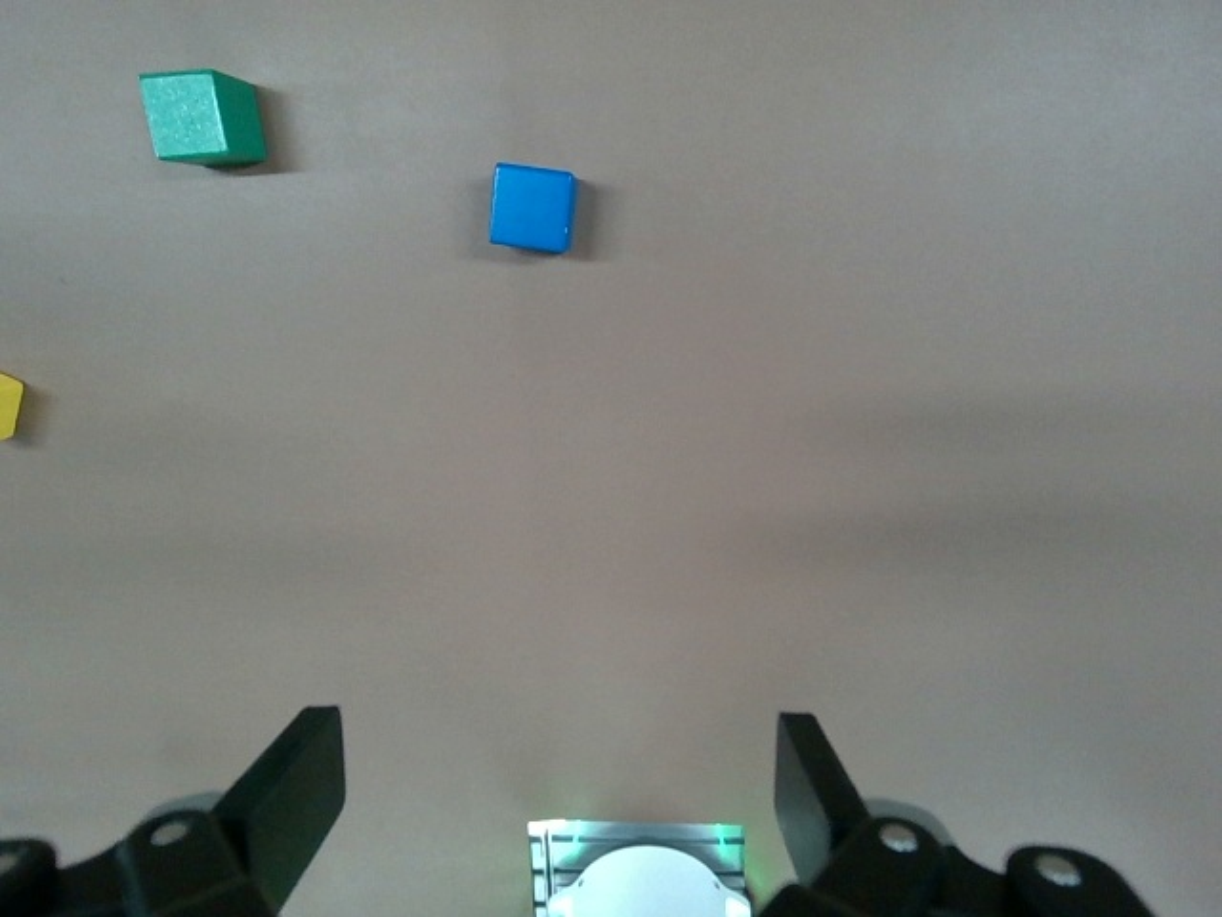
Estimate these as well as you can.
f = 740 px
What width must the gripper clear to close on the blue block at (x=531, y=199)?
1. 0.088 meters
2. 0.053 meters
2.
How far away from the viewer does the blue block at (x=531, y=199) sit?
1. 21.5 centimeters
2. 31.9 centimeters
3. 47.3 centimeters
3.
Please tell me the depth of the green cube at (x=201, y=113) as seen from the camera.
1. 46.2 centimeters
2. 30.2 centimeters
1.
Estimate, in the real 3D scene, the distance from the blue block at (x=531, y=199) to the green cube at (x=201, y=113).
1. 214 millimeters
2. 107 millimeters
1.
